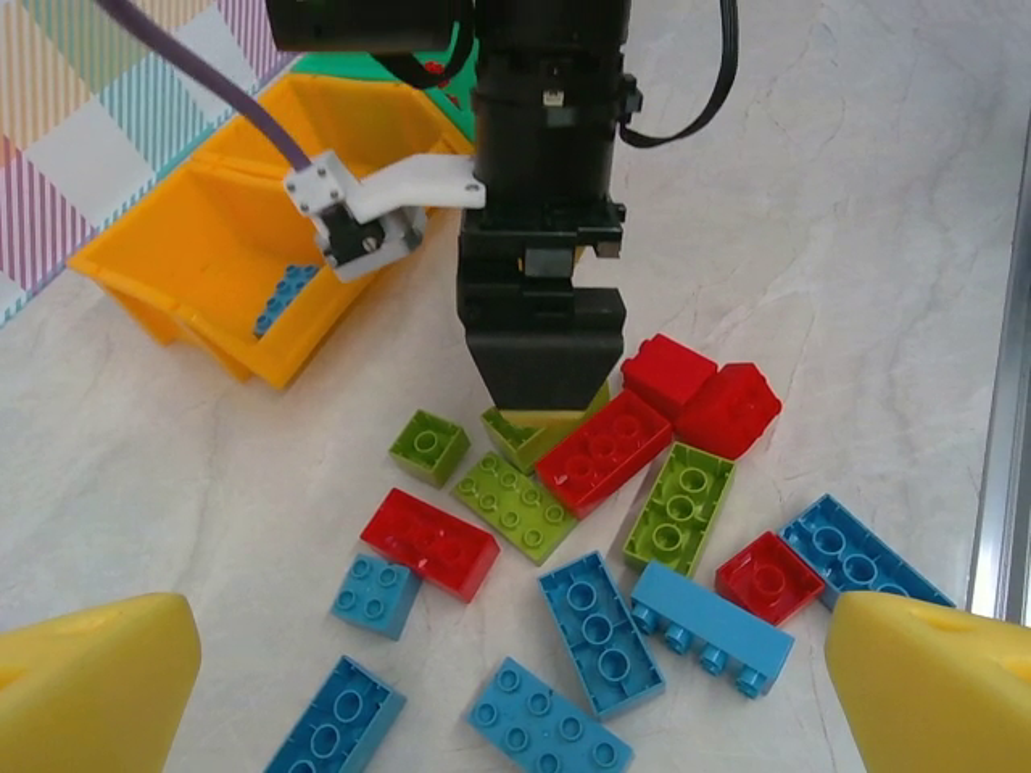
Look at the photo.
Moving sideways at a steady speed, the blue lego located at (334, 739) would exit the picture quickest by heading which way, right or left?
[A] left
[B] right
A
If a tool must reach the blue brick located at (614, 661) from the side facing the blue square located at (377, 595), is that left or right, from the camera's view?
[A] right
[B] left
B
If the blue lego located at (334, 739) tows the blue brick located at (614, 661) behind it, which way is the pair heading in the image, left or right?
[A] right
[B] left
B
